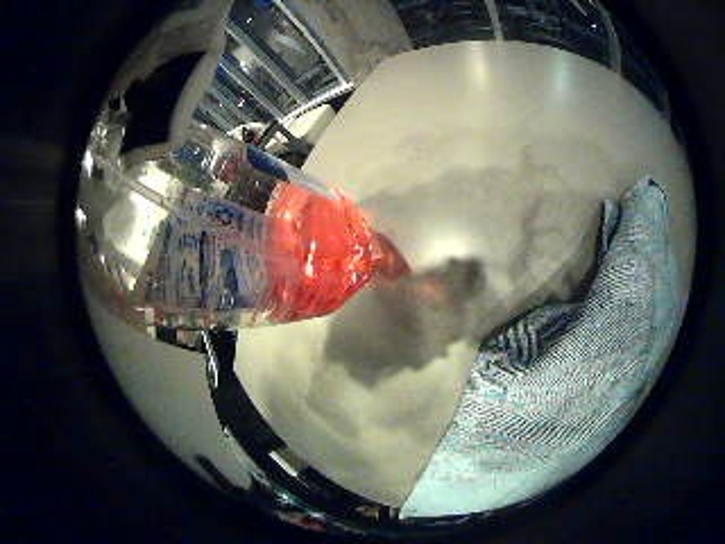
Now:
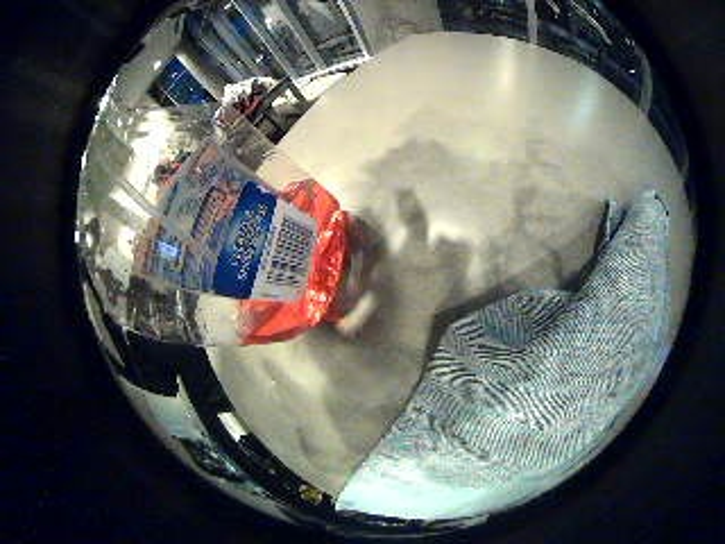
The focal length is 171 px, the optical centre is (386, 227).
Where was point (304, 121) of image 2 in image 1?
[302, 164]
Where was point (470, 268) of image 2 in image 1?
[486, 289]
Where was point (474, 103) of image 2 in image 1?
[461, 120]
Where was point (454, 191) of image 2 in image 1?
[459, 219]
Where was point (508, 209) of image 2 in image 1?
[512, 226]
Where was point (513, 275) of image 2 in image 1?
[525, 287]
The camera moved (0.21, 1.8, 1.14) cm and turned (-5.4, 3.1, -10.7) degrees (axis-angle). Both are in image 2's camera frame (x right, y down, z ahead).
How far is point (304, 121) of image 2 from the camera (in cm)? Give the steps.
In image 1: (302, 164)
Lens distortion: too large to triangulate
Estimated depth ≈ 26.0 cm
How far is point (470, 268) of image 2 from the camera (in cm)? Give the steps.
In image 1: (486, 289)
Lens distortion: too large to triangulate
Estimated depth ≈ 9.6 cm
